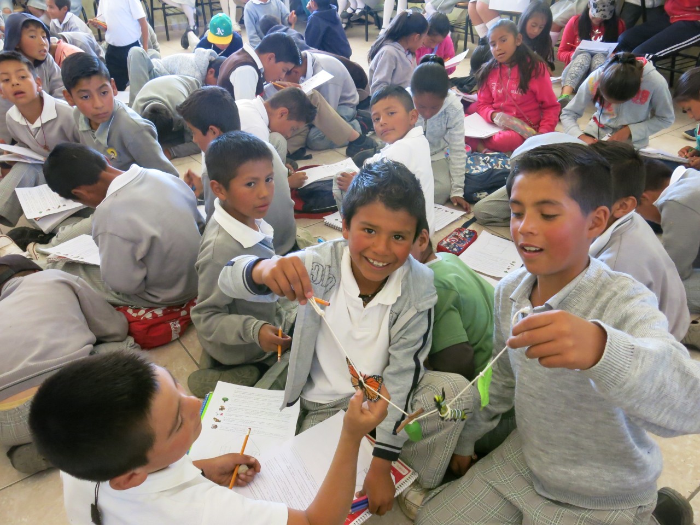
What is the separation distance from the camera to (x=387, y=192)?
118cm

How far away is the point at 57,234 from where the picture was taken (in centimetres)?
232

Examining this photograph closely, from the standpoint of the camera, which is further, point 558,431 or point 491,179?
point 491,179

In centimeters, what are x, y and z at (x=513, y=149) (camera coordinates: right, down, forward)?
(107, -74, 316)

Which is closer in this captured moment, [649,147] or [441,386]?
[441,386]

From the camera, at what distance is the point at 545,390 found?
1.09m

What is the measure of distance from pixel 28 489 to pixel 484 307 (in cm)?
147

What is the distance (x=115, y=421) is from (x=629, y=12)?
5.13 meters

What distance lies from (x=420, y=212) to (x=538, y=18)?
344 cm

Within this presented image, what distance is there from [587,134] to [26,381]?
313 centimetres

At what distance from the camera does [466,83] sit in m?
4.00

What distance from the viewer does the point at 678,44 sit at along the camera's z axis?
384cm

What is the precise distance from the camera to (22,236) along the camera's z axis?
243cm

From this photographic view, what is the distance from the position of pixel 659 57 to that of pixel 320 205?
3.21 m

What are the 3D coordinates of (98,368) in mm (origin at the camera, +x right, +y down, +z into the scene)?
(-428, 180, 819)

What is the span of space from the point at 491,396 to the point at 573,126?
2466 mm

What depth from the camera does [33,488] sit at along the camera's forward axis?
56.9 inches

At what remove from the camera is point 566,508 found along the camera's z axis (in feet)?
3.67

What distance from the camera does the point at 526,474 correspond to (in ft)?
3.94

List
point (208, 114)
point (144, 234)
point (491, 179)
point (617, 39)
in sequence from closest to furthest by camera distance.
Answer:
1. point (144, 234)
2. point (208, 114)
3. point (491, 179)
4. point (617, 39)

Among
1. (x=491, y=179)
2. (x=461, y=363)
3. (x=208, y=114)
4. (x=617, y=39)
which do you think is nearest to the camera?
(x=461, y=363)

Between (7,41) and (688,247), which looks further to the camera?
(7,41)

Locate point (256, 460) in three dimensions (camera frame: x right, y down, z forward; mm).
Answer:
(-241, 508, 1238)
